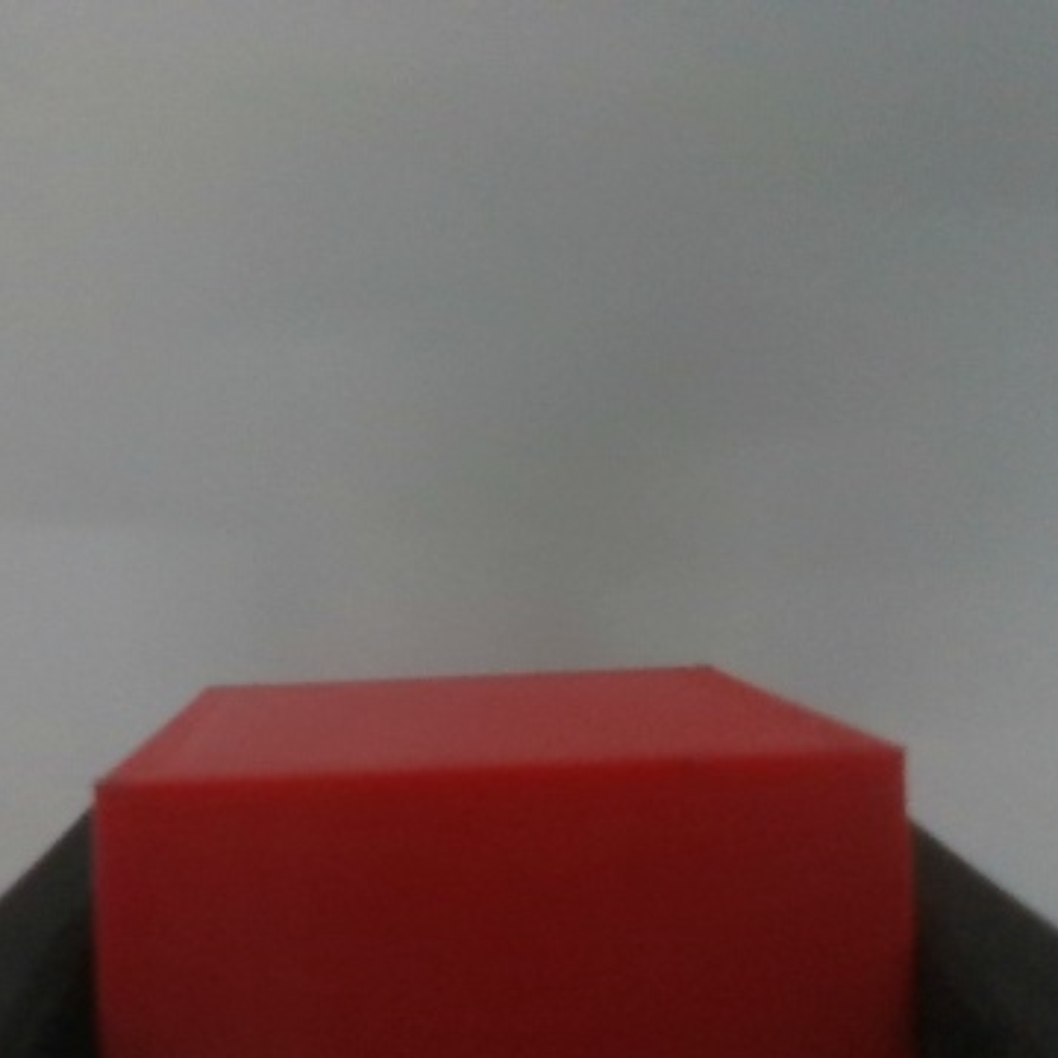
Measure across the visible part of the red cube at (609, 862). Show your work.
True size ~ 5.7 cm
Edges: (95, 862), (909, 862)
Apparent size = 909 - 95 = 814 px
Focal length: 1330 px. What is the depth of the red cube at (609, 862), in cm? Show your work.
Distance from the camera = focal length * true size / apparent size = 1330 * 5.7 / 814 = 9.3 cm
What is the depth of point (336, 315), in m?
0.185
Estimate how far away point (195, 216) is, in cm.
18.4
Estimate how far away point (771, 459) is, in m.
0.192
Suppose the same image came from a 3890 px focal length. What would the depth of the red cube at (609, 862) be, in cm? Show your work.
Distance from the camera = focal length * true size / apparent size = 3890 * 5.7 / 814 = 27.2 cm
